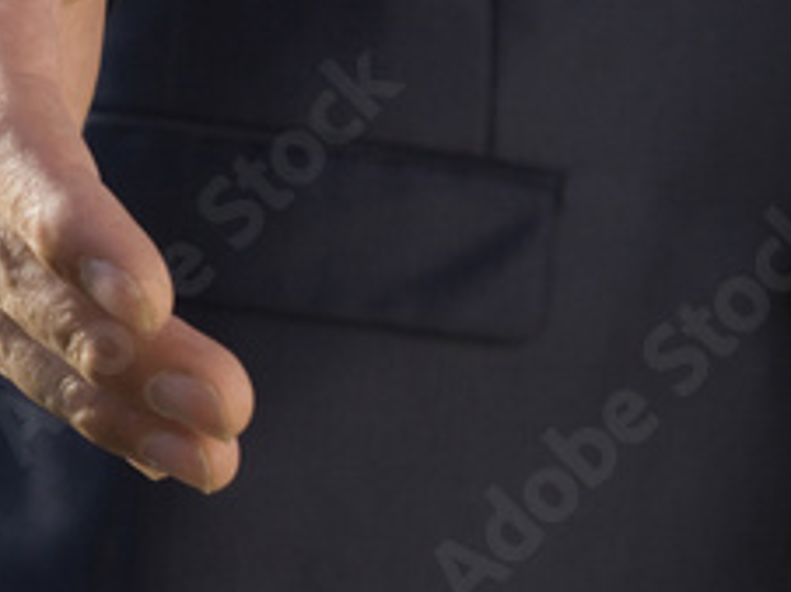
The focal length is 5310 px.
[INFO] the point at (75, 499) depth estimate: 173 cm.
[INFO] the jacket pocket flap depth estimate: 170 cm.
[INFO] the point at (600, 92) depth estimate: 173 cm.
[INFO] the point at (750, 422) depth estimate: 177 cm.
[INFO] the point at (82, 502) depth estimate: 173 cm.
